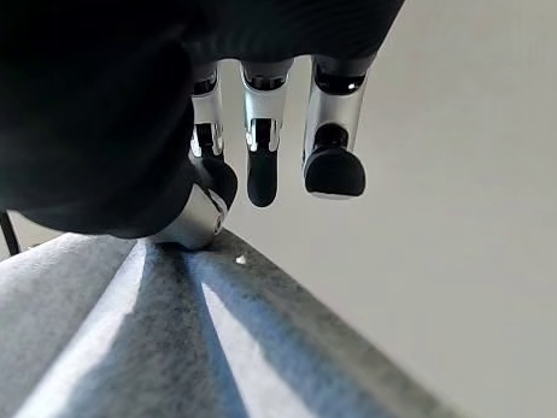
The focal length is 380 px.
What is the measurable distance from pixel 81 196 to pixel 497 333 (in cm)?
52.8

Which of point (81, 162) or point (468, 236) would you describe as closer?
point (81, 162)

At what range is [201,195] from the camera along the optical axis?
9.8 centimetres

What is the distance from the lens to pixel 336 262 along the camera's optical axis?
23.75 inches

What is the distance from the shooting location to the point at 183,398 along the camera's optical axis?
68 mm

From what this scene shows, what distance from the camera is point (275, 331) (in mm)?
77

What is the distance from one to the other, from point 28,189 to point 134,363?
37 mm

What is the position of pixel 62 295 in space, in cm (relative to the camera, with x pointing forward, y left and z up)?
(8.3, 4.9, -1.9)

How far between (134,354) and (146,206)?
0.095ft

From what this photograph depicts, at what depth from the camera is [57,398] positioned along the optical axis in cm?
6.6

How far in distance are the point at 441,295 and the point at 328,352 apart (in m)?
0.49

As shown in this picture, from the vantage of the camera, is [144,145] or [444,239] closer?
[144,145]

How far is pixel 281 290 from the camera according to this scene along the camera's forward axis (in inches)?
3.52

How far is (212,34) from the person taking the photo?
0.07 m

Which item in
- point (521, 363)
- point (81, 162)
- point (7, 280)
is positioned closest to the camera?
point (81, 162)

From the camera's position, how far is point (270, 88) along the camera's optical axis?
159 millimetres

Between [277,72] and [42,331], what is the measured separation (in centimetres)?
11.5

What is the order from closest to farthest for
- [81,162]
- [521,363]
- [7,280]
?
[81,162]
[7,280]
[521,363]

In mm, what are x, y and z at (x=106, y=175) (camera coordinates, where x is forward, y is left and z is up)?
(65, 30, 6)

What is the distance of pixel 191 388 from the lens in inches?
2.72

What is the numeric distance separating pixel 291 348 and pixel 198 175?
0.06m

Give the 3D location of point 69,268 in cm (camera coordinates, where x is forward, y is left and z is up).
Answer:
(9.0, 5.1, -1.4)

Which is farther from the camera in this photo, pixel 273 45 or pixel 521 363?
pixel 521 363
